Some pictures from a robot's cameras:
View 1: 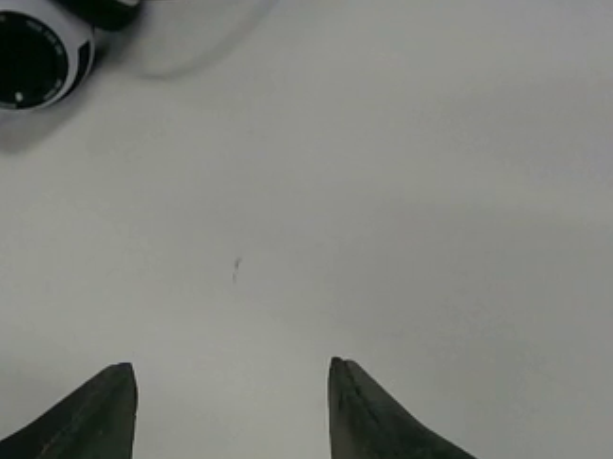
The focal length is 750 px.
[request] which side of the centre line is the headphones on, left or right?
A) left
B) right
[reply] A) left
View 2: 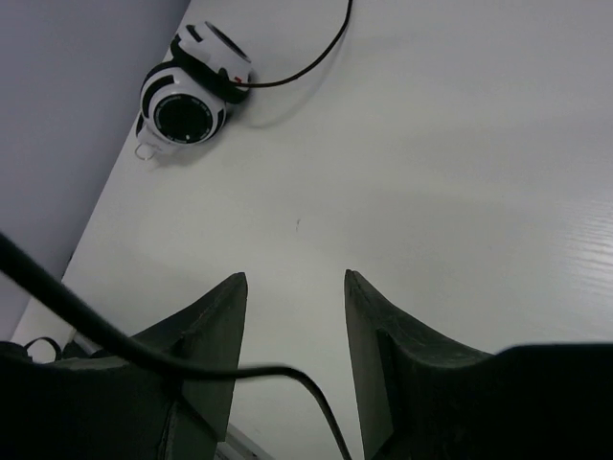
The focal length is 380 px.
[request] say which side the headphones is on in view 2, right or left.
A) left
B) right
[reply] A) left
